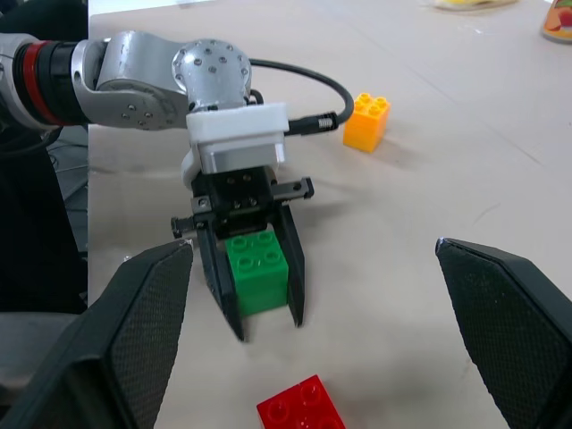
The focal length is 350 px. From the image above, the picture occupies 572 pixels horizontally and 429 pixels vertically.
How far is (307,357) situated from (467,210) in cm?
17.0

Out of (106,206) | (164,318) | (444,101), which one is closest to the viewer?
(164,318)

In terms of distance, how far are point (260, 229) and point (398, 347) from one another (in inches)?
4.28

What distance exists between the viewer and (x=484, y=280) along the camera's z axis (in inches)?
3.09

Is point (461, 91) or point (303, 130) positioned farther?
point (461, 91)

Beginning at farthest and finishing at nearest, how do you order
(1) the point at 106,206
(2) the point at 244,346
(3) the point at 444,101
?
(3) the point at 444,101, (1) the point at 106,206, (2) the point at 244,346

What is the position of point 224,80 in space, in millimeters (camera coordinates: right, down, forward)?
(-37, -86, 227)

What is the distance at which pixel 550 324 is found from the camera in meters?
0.061

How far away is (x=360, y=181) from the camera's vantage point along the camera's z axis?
0.297 m

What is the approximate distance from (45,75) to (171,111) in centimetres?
8.4

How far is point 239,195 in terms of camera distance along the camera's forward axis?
0.219 metres

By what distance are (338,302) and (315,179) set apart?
117 mm

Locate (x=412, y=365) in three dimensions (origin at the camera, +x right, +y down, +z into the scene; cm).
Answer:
(7.1, 8.2, 19.0)

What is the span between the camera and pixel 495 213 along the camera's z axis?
268 mm

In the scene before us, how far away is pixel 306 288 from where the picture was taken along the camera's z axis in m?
0.229

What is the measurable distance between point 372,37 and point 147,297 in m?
0.548

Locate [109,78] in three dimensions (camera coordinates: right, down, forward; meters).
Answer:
(-0.110, -0.087, 0.223)

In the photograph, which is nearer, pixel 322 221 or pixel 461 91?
pixel 322 221

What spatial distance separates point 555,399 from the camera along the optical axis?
0.061 m

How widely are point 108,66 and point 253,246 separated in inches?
5.94

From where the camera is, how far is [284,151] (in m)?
0.176

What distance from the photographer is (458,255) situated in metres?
0.090

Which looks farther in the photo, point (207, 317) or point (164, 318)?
point (207, 317)
